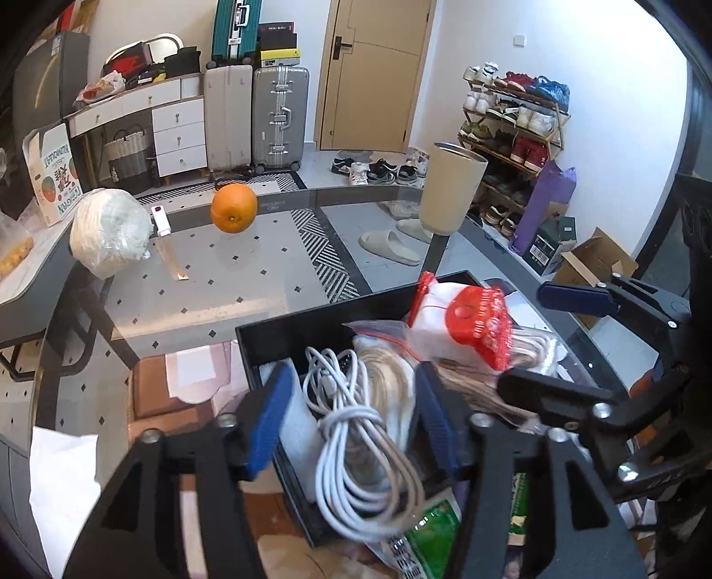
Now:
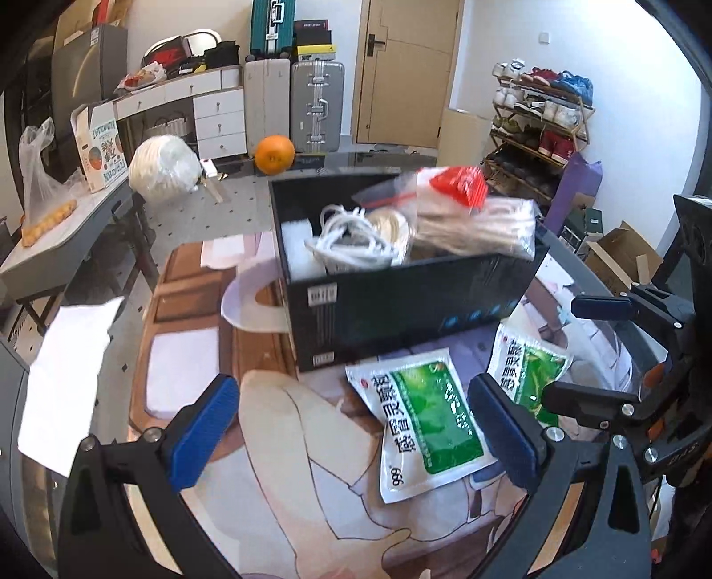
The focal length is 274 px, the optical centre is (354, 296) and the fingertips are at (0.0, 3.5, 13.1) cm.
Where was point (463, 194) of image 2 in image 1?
[490, 351]
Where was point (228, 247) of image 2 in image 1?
[195, 365]
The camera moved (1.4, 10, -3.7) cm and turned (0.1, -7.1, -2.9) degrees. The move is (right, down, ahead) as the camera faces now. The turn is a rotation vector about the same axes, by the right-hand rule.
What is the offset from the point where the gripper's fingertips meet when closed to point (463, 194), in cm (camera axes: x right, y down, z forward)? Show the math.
Same point in image 1: (490, 351)
Lens distortion: too large to triangulate
Depth ≈ 15.9 cm
Right of the camera ≈ 7.1 cm
Down from the camera ≈ -6.6 cm
From the fingertips = (right, down, depth) - fingertips = (7.1, -6.6, 15.9) - (0.0, 3.5, 13.1) = (7.1, -10.1, 2.8) cm
Between the fingers? no
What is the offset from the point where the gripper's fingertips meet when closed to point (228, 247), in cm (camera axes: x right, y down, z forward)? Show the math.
Same point in image 1: (195, 365)
Lens distortion: too large to triangulate
Depth ≈ 24.5 cm
Right of the camera ≈ -12.4 cm
Down from the camera ≈ -4.7 cm
From the fingertips = (right, down, depth) - fingertips = (-12.4, -4.7, 24.5) - (0.0, 3.5, 13.1) = (-12.4, -8.2, 11.4) cm
Between the fingers? no
